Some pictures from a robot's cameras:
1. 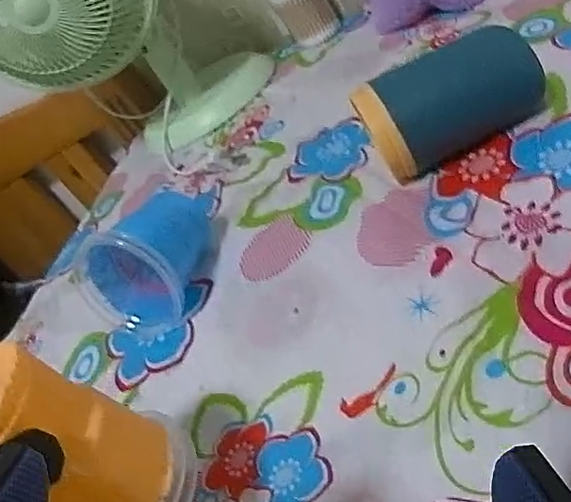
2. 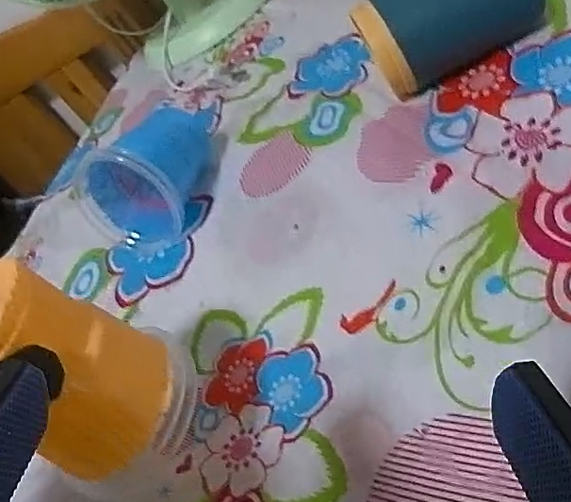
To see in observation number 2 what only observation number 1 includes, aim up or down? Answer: up
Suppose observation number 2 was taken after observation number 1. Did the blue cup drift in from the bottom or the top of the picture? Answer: the bottom
